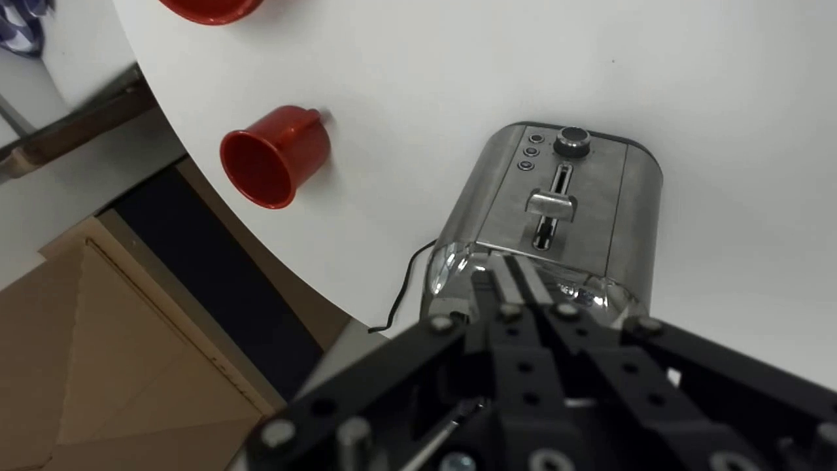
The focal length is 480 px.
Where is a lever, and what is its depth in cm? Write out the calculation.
Location: (551, 206)
Endpoints: (528, 199), (575, 209)
Apparent size = sqrt((575 - 528)**2 + (209 - 199)**2) = 48 px
True size ~ 3.0 cm
Distance from the camera = focal length * true size / apparent size = 480 * 3.0 / 48 = 30.0 cm
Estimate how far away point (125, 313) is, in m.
0.946
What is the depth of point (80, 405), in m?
0.861
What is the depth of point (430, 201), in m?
0.538
